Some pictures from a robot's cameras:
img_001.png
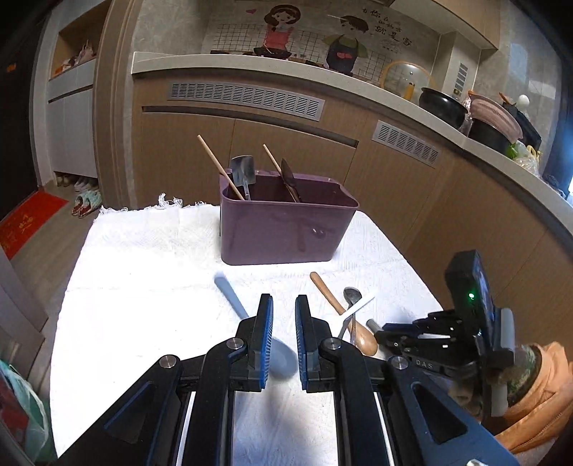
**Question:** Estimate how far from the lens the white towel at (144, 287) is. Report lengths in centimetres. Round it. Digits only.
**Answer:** 24

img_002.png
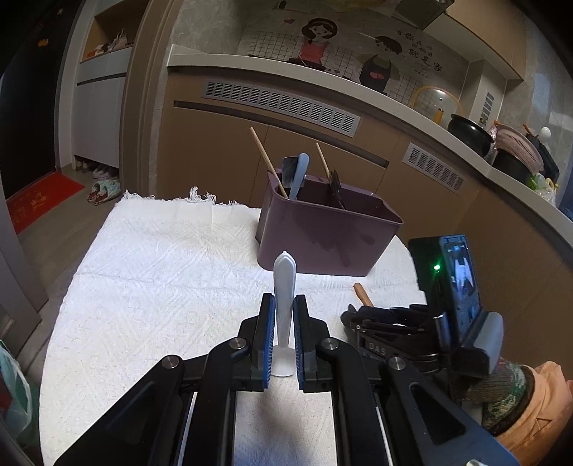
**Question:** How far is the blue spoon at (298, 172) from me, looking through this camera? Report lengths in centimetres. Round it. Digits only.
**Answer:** 28

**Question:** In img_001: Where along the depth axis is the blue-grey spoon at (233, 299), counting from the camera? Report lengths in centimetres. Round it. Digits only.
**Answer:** 26

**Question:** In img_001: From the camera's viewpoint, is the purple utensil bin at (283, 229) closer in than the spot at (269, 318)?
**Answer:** No

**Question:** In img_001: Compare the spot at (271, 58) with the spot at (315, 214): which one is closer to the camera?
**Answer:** spot at (315, 214)

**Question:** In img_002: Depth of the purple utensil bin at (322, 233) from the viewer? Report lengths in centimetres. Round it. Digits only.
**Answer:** 26

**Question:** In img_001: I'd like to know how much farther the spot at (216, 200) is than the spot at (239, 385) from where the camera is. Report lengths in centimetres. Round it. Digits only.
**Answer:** 85

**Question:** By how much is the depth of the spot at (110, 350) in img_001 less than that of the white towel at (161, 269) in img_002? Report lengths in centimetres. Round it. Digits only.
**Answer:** 7

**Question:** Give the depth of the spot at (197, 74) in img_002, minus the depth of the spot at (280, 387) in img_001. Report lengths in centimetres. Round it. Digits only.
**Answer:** 43

